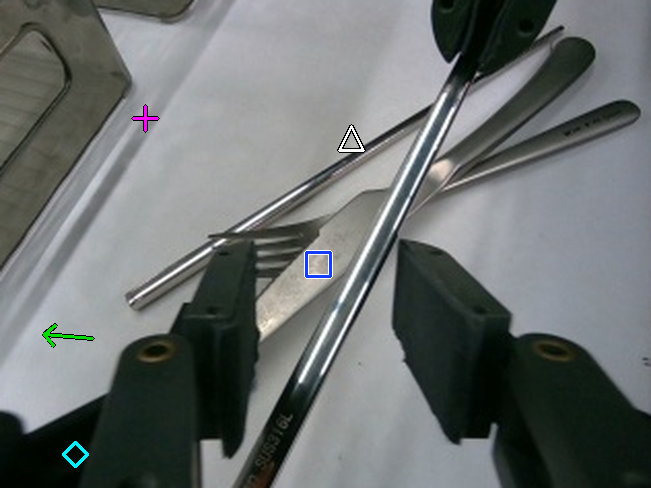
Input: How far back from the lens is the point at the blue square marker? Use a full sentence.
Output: The point at the blue square marker sits 16.0 cm from the camera.
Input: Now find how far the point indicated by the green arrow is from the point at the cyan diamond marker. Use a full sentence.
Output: A string stretched from the point at the cyan diamond marker to the point indicated by the green arrow would measure 13.1 cm.
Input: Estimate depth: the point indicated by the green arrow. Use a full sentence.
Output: By my estimate, the point indicated by the green arrow is 16.8 cm from the camera.
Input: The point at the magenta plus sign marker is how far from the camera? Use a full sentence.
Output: The image puts the point at the magenta plus sign marker at a depth of 21.7 cm.
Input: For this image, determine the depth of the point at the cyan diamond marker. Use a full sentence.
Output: The point at the cyan diamond marker appears at a camera distance of 6.1 cm.
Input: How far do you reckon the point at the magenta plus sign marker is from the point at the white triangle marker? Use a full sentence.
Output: The distance separating the point at the magenta plus sign marker and the point at the white triangle marker is roughly 10.4 cm.
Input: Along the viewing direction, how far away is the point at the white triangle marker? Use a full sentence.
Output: In this image, the depth of the point at the white triangle marker is roughly 20.5 cm.
